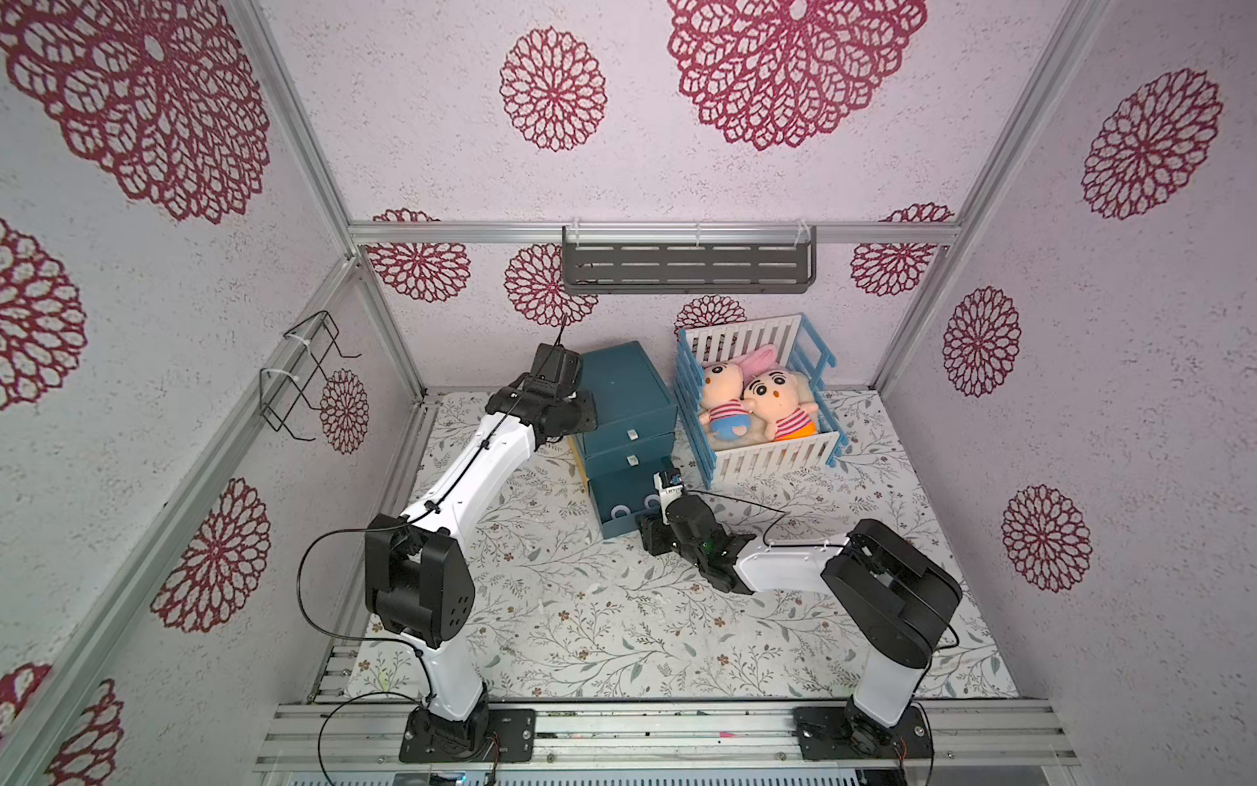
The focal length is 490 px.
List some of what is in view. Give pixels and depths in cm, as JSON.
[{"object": "plush doll orange striped shirt", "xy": [774, 396], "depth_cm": 102.5}, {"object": "aluminium base rail", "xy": [812, 733], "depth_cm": 75.4}, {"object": "plush doll blue striped shirt", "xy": [731, 422], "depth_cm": 105.6}]
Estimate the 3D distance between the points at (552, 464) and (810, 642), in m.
0.621
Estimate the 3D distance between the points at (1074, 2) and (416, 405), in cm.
142.6
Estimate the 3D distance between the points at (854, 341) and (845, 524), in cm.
45.7
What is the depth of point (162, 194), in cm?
58.7
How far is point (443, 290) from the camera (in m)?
1.065
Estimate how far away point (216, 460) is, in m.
0.636
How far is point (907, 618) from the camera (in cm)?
48.2
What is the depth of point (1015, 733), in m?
0.776
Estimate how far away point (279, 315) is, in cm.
79.1
